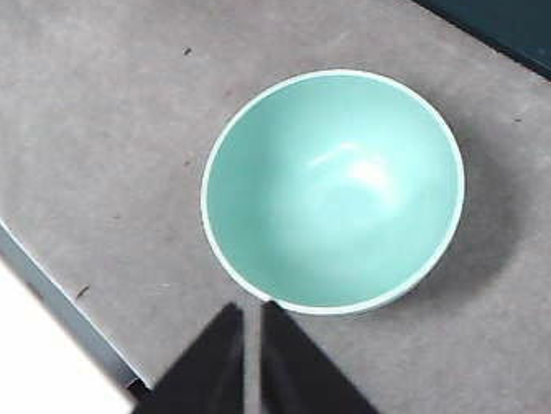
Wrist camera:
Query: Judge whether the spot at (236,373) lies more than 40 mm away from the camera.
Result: Yes
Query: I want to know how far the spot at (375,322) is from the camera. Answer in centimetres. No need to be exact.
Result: It's roughly 37 cm from the lens.
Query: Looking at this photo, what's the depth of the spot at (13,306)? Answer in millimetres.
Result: I'd estimate 420 mm.
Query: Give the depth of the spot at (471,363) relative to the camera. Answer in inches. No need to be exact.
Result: Maybe 14 in.
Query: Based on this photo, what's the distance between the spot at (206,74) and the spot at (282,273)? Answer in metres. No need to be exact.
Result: Somewhere around 0.15 m.
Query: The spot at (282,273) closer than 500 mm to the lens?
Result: Yes
